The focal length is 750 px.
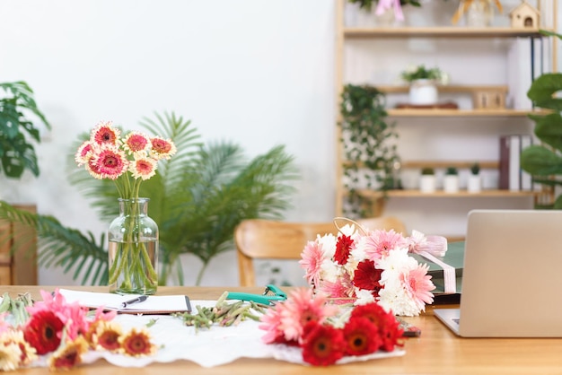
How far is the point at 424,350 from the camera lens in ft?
3.79

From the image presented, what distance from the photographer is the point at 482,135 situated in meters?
3.81

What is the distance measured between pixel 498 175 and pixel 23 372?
10.3 feet

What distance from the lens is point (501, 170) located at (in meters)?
3.72

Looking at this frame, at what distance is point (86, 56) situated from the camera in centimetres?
375

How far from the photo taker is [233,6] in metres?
3.76

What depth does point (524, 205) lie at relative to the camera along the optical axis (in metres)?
3.84

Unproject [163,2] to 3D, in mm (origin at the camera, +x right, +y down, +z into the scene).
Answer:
(-586, -928, 3746)

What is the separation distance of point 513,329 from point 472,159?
2.70 m

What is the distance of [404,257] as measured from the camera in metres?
1.37

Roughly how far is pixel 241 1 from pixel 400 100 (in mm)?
946

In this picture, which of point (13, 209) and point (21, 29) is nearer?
point (13, 209)

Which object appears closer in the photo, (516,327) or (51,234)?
(516,327)

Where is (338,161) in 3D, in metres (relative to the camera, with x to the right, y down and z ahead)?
(0.27, -0.12, 3.54)

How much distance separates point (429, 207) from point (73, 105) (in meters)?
1.88

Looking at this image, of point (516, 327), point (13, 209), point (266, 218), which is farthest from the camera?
point (266, 218)

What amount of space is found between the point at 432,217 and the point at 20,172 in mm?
2035

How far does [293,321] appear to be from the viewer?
107 centimetres

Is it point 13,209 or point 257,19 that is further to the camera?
point 257,19

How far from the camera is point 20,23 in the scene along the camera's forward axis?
3736 millimetres

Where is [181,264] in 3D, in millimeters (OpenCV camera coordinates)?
(-505, 391, 3811)

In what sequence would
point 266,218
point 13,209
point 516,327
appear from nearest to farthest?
point 516,327
point 13,209
point 266,218

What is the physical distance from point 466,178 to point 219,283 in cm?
137
